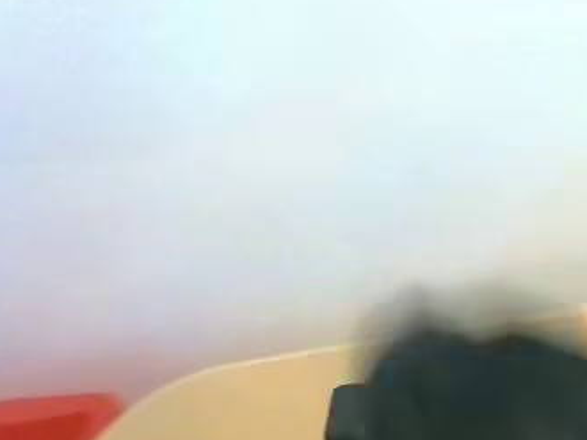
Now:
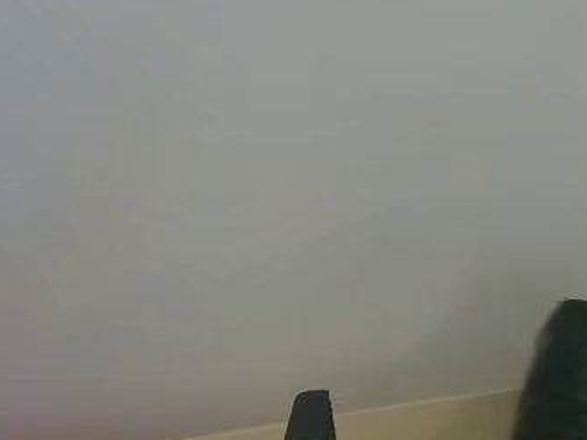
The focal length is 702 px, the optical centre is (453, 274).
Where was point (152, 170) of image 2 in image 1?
[151, 71]
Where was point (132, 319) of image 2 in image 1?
[143, 244]
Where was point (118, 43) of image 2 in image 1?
out of view
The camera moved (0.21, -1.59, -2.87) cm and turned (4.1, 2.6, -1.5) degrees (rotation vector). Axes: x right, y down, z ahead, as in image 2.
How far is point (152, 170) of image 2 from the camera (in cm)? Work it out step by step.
In image 1: (151, 71)
Lens distortion: small
Without the rotation = (151, 71) rotated by (-4.1, -2.6, 1.5) degrees = (123, 113)
Shift in y = 113 - 170 = -57 px
Pixels from centre = 113 - 274 = -161 px
Depth = (focal length · move down - pixels from centre · move ahead) / shift = (702 · (-1.59) - (-161) · (-2.87)) / (-57) = (-1116.18 - 462.07) / (-57) = -1578.25 / (-57) = 27.7 cm
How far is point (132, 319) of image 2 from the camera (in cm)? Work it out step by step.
In image 1: (143, 244)
Lens distortion: small
Without the rotation = (143, 244) rotated by (-4.1, -2.6, 1.5) degrees = (105, 285)
Shift in y = 285 - 319 = -34 px
Pixels from centre = 285 - 274 = 11 px
Depth = (focal length · move down - pixels from centre · move ahead) / shift = (702 · (-1.59) - 11 · (-2.87)) / (-34) = (-1116.18 - (-31.57)) / (-34) = -1084.61 / (-34) = 31.9 cm
